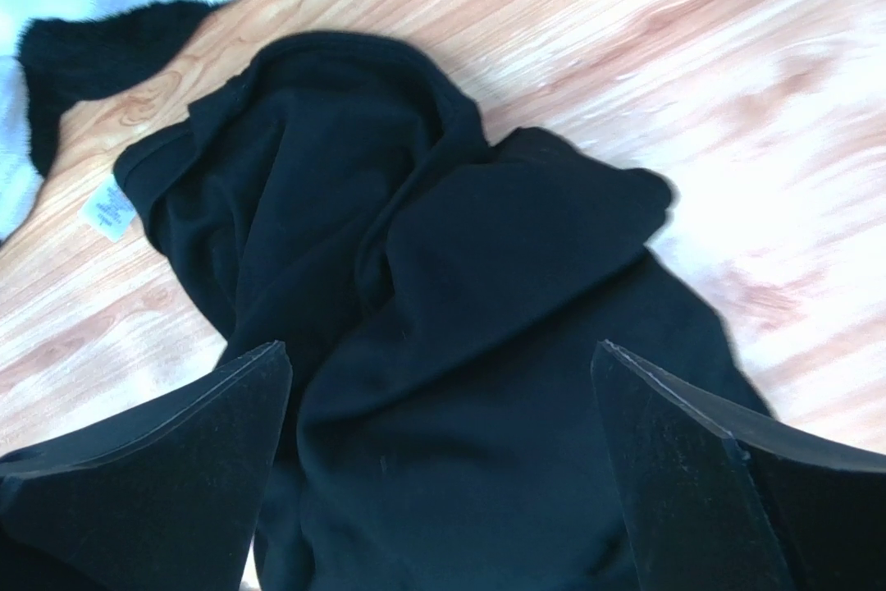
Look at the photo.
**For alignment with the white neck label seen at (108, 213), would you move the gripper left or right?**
left

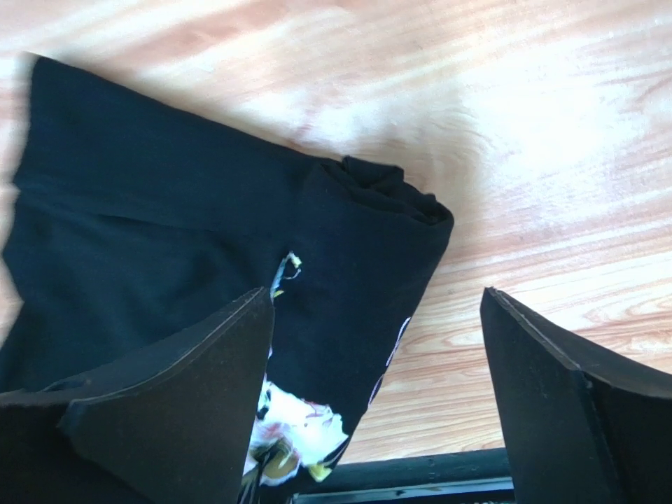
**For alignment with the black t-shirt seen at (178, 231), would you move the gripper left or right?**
left

